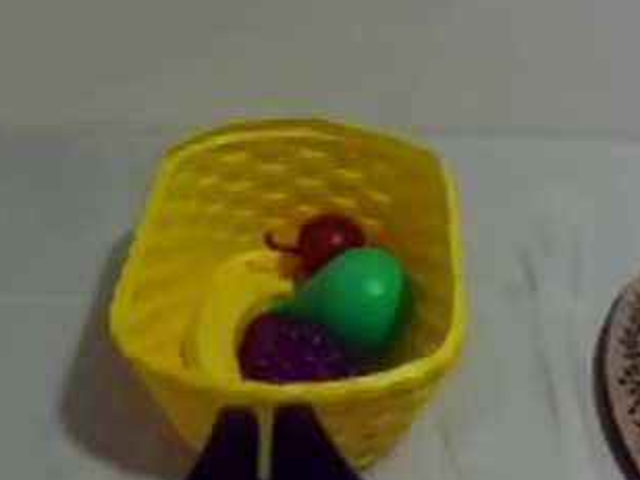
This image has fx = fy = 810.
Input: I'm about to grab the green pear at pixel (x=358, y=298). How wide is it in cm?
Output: 6.4 cm
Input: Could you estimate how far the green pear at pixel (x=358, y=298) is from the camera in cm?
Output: 48.8 cm
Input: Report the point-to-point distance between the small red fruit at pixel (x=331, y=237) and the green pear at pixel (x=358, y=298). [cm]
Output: 8.1 cm
